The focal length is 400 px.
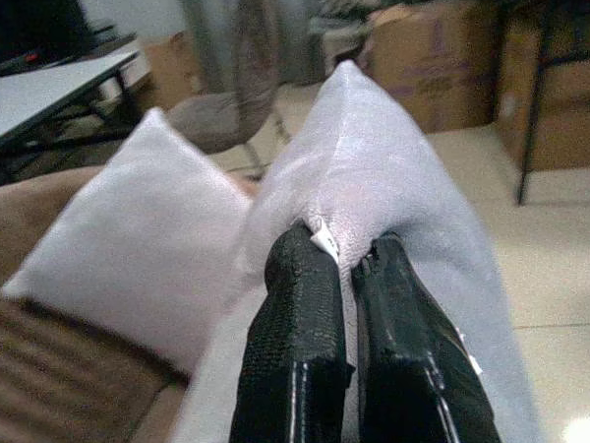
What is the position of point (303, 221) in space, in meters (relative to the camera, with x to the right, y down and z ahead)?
(0.002, 0.000, 0.088)

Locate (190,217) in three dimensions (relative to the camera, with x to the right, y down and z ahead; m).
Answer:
(-0.123, -0.005, 0.475)

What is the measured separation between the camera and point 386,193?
0.101 m

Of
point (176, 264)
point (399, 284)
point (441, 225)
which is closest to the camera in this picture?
point (399, 284)

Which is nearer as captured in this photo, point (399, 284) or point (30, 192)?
point (399, 284)

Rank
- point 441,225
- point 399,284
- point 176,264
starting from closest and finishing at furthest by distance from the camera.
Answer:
point 399,284 < point 441,225 < point 176,264

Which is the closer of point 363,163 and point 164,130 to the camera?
point 363,163

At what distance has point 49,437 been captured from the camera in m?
0.472

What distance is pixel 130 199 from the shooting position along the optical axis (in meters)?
0.470

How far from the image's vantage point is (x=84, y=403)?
1.671ft

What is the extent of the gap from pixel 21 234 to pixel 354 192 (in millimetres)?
562

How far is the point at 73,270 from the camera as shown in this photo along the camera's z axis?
456mm

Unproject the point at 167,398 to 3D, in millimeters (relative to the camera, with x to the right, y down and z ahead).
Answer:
(-191, 265, 612)

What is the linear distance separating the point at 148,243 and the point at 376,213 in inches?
16.23

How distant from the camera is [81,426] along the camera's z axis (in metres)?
0.503

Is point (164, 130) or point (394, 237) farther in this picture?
point (164, 130)

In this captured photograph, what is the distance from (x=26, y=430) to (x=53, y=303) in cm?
14.0

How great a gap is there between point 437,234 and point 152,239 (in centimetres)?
40.5

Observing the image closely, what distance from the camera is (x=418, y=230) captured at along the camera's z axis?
4.10 inches

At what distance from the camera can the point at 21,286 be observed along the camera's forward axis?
461 mm

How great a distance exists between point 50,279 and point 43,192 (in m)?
0.164

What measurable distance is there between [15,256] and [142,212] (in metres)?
0.186

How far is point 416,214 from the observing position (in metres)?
0.104
